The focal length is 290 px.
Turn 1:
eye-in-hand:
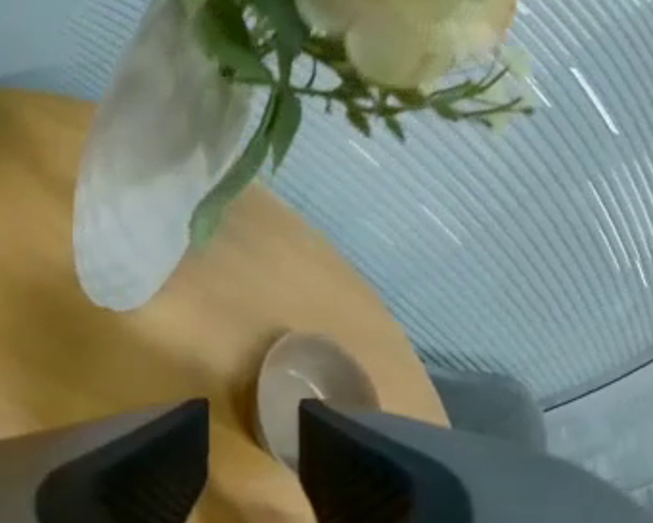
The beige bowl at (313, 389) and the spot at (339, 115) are 37.8cm apart.
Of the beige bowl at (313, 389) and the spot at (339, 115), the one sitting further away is the spot at (339, 115).
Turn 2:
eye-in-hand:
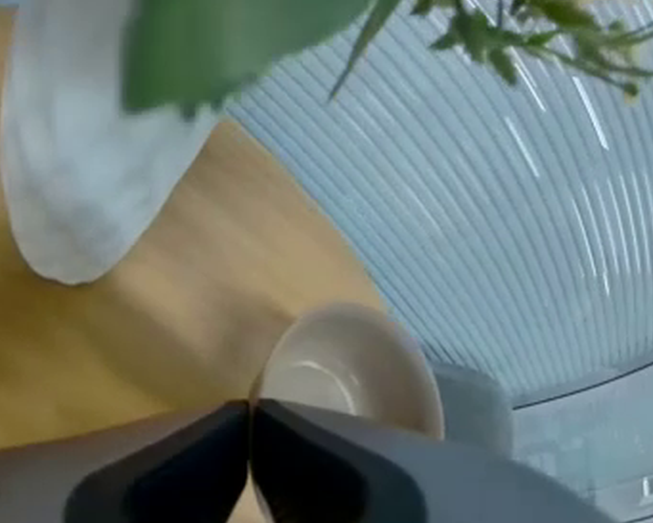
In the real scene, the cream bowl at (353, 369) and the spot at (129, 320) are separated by 13.0cm, point to point.
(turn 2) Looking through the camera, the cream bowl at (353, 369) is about 16.1cm away.
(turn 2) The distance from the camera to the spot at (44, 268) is 9.7cm.
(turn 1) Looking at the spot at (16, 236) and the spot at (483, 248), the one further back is the spot at (483, 248).
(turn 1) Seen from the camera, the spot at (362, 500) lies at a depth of 6.7cm.
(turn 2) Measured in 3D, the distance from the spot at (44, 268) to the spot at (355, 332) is 16.4cm.
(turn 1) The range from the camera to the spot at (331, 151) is 45.3cm.
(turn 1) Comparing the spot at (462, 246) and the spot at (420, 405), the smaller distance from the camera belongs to the spot at (420, 405).
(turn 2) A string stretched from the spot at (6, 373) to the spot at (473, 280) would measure 57.8cm.
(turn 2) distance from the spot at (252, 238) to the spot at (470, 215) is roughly 34.3cm
